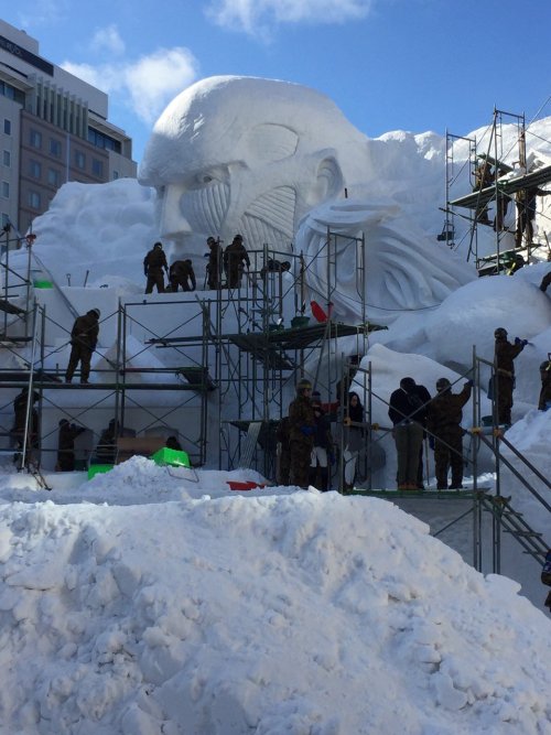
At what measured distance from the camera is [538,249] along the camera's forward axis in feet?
74.5

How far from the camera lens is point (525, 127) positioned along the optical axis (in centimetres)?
2384

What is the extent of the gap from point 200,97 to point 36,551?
55.1ft

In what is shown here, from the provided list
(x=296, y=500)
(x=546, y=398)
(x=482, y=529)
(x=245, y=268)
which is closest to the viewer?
(x=296, y=500)

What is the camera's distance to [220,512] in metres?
7.83

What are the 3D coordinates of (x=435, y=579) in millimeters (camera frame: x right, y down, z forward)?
(999, 1318, 7484)

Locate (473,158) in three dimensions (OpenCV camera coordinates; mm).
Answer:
(4295, -4547, 26094)

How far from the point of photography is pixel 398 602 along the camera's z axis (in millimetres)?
7148

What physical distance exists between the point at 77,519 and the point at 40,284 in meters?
13.7

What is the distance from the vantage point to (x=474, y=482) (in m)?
10.7

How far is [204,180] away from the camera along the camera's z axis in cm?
2253

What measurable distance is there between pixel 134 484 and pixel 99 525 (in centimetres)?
544

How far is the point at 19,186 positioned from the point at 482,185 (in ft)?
113

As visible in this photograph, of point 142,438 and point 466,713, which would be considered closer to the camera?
point 466,713

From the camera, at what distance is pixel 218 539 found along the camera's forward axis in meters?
7.59

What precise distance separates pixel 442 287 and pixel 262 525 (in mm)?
12366

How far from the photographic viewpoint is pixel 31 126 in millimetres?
53500

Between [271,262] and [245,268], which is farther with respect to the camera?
[245,268]

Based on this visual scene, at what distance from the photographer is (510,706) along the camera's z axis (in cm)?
626

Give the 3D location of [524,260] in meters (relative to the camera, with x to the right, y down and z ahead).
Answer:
(4.48, -1.93, 21.66)

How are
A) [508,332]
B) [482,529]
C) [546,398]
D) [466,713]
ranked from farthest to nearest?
1. [508,332]
2. [546,398]
3. [482,529]
4. [466,713]

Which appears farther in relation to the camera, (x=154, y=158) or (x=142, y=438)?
(x=154, y=158)

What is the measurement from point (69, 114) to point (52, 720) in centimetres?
5378
